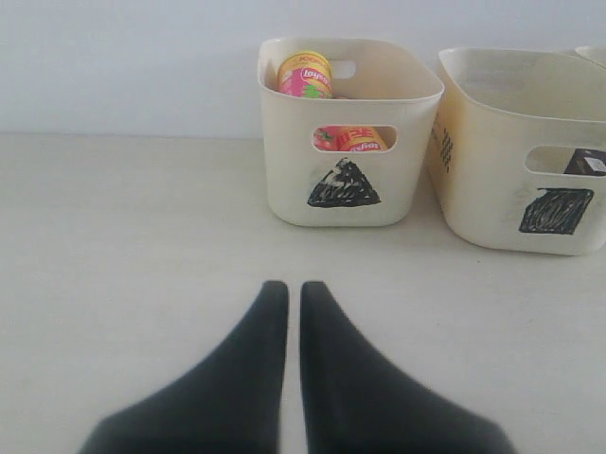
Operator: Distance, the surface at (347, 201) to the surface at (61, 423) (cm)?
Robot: approx. 29.6 centimetres
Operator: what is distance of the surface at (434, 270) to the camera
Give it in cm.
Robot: approx. 44.1 centimetres
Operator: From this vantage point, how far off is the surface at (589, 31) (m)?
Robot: approx. 0.622 metres
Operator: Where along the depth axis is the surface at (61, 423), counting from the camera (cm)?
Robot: approx. 29.8 centimetres
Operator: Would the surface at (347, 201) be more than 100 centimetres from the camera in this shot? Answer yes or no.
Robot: no
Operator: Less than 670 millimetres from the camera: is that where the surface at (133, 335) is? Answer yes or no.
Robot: yes
